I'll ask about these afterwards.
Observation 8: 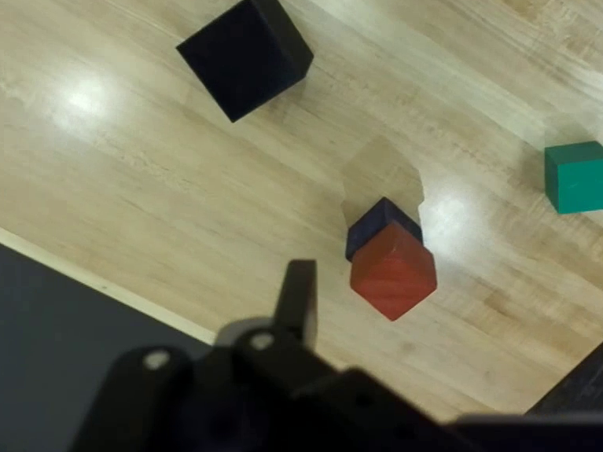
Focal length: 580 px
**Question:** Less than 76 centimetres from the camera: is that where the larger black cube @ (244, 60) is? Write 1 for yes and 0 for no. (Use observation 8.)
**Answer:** 1

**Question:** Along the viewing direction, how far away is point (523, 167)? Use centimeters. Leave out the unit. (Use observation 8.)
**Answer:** 48.5

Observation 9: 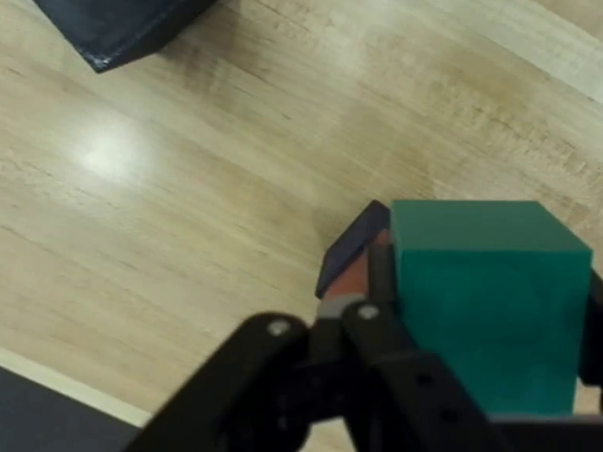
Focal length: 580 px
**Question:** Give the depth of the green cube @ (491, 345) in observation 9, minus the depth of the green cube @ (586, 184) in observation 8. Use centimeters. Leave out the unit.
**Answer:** -30.6

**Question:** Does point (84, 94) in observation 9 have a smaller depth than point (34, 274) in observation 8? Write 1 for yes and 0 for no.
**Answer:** 1

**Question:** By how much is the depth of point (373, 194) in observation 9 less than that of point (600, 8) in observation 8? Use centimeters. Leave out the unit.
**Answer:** 7.7

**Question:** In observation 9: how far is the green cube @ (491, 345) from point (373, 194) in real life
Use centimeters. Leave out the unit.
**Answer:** 21.3

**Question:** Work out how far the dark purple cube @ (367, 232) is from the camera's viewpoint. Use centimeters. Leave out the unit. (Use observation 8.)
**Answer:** 49.9

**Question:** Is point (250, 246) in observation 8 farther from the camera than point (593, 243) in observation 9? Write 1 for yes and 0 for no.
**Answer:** 1

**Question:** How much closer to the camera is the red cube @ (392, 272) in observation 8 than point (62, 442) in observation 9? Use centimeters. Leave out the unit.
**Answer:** 9.8

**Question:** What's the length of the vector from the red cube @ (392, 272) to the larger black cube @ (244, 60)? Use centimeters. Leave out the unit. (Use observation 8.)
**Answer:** 18.9

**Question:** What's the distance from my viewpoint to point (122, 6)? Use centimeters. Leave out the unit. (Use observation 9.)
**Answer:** 25.5

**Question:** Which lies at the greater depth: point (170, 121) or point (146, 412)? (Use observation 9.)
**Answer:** point (146, 412)

